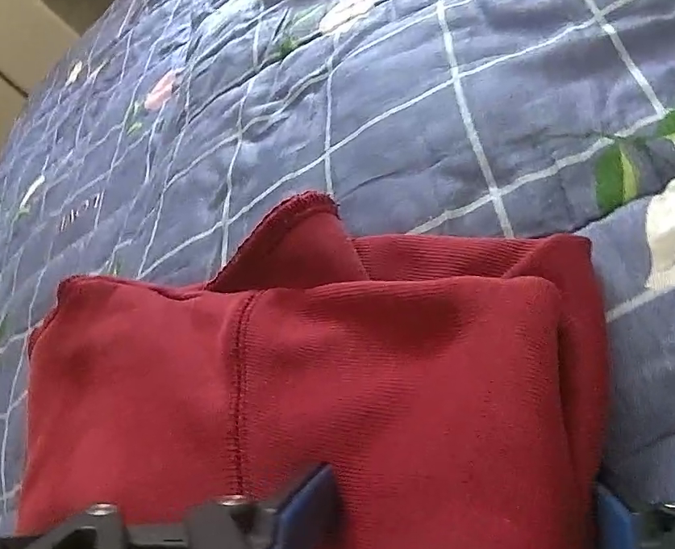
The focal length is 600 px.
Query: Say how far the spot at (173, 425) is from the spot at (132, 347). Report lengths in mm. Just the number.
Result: 48
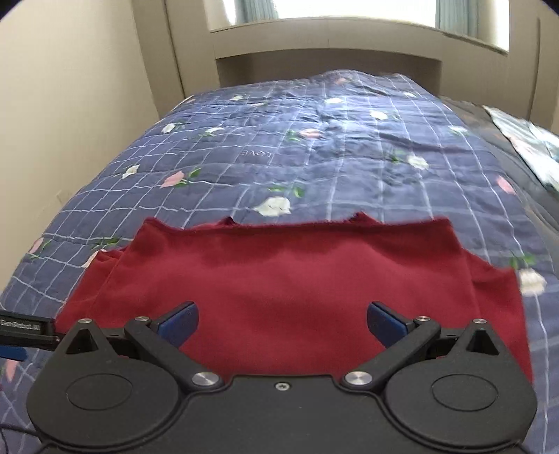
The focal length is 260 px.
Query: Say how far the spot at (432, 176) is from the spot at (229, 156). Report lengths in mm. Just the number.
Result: 378
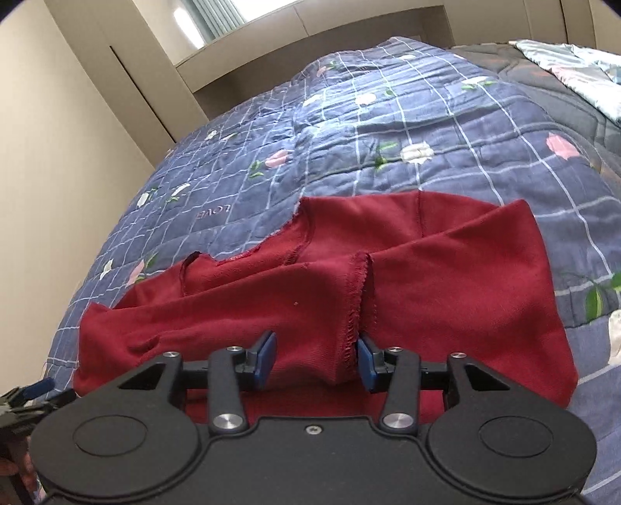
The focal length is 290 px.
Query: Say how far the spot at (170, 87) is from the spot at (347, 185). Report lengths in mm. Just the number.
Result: 1540
